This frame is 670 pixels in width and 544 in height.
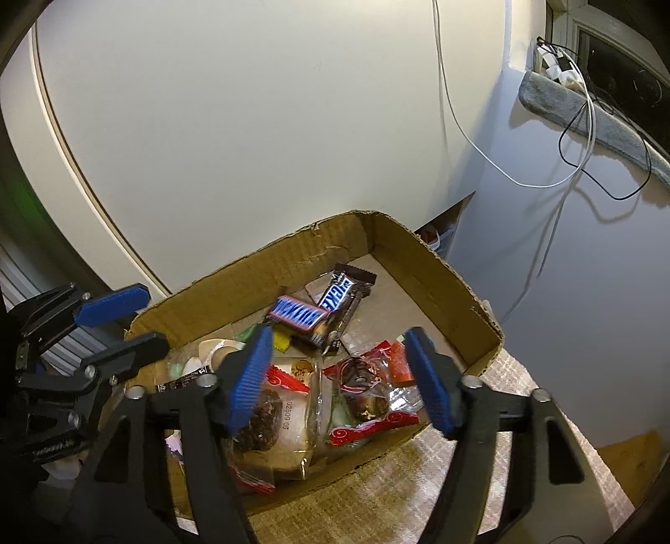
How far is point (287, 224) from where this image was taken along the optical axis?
28.1 cm

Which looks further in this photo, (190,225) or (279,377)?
(190,225)

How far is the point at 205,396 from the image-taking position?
64mm

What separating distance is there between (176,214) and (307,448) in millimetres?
206

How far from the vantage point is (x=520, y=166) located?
0.409 meters

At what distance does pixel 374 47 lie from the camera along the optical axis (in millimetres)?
188

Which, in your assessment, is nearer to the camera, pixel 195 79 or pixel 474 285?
pixel 195 79

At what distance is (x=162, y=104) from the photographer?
12.7cm

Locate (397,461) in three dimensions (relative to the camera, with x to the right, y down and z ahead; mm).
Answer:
(46, 148, 148)

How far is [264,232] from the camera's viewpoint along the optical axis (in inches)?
10.55

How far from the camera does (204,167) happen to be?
18.3 centimetres

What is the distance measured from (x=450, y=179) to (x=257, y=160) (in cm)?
36.9

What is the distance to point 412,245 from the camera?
20.7 cm

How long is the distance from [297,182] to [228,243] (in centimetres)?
9.4

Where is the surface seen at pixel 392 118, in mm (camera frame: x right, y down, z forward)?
(67, -172, 266)

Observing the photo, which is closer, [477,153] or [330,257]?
[330,257]

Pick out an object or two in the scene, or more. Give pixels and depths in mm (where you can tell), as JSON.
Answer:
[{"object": "box", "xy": [452, 288], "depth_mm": 180}, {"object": "clear-bagged pastry", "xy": [277, 422]}]

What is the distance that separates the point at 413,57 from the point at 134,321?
15.47 inches
